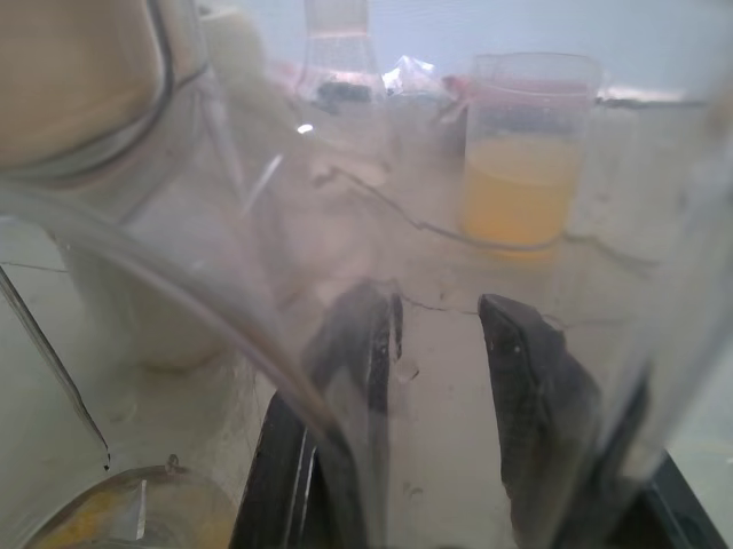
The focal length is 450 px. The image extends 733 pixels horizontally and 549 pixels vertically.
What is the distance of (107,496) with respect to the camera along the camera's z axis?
0.562 ft

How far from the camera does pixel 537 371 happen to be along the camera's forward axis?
0.236 ft

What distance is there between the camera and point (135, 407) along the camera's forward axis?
8.02 inches

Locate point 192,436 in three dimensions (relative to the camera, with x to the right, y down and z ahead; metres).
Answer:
(-0.072, 0.069, 0.190)

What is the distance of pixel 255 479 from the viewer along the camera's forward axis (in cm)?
6.1

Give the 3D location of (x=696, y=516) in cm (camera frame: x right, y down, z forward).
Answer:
(4.4, 3.2, 5.8)

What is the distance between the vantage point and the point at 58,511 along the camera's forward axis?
0.550 feet

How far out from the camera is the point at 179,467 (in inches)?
7.05

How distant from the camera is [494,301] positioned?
4.53 inches

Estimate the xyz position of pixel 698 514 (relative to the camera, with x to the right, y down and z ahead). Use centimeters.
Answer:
(4.4, 3.1, 5.8)

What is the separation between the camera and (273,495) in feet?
0.191

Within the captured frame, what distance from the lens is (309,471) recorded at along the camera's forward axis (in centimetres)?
6.1
